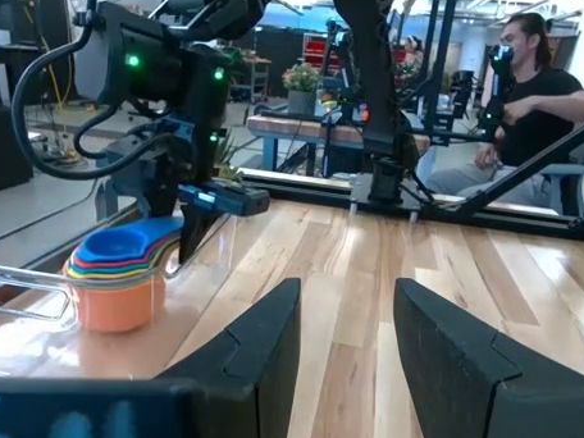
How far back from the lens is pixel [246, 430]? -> The camera is 5.2 cm from pixel [246, 430].
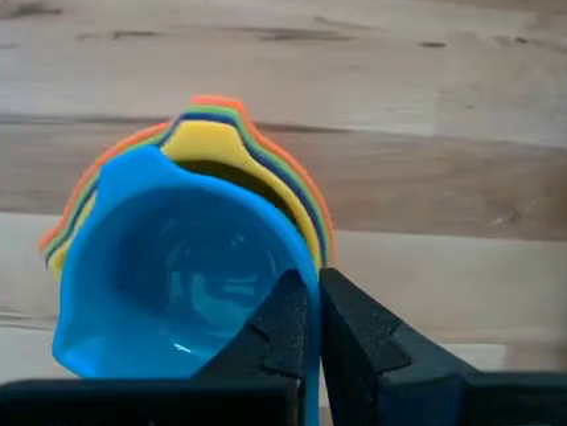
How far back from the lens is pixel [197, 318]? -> The camera is 13.1 cm from pixel [197, 318].
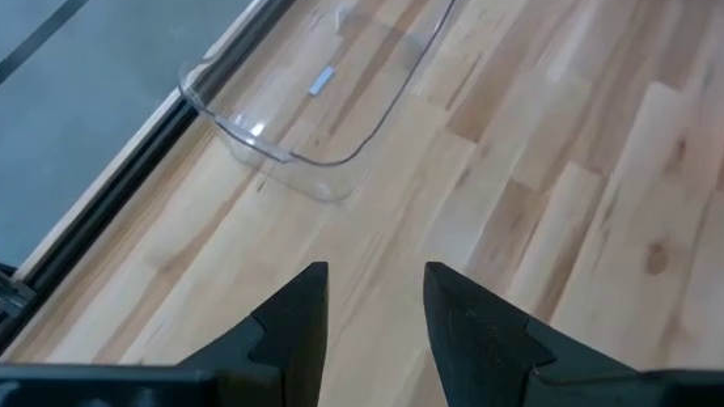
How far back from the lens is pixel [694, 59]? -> The camera is 50.0 cm from pixel [694, 59].
